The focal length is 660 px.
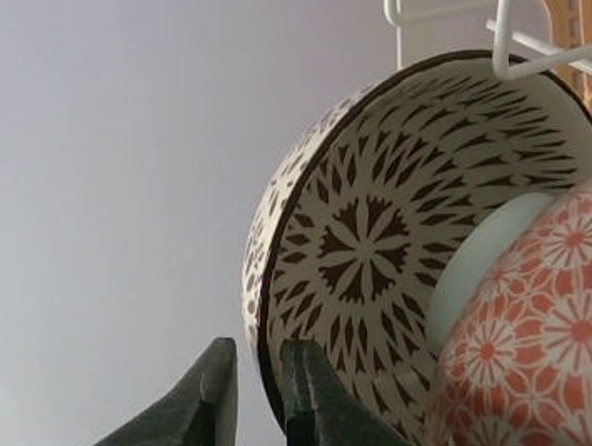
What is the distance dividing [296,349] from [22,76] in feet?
1.742

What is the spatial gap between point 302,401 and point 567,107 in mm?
110

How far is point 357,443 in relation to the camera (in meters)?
0.084

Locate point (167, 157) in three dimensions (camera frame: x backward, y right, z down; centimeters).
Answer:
(-55.0, -10.7, -5.3)

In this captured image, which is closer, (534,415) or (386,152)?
(534,415)

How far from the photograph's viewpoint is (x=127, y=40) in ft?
1.865

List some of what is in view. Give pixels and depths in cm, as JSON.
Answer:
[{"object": "white lattice bowl", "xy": [382, 243], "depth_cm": 17.9}, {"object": "red floral bowl", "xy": [591, 319], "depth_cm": 10.3}]

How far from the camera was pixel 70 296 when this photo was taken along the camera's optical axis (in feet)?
1.800

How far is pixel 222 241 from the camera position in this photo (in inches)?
21.01

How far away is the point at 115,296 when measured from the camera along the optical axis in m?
0.542

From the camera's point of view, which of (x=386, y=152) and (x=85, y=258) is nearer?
(x=386, y=152)

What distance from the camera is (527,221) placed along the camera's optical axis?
0.141 m

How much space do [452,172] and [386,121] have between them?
0.027 metres

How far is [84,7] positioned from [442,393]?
1.792 feet

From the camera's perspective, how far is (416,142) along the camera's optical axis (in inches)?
6.67

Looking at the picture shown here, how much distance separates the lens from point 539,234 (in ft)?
0.398

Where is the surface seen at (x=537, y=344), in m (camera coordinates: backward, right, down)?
(-0.108, 0.040, 0.020)

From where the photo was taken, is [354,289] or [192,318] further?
[192,318]
